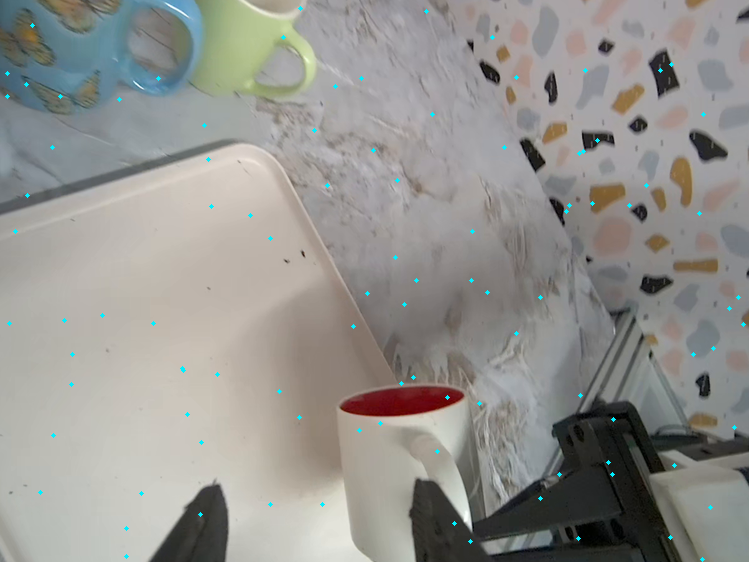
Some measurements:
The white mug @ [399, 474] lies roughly 14.3 cm from the fingertips.
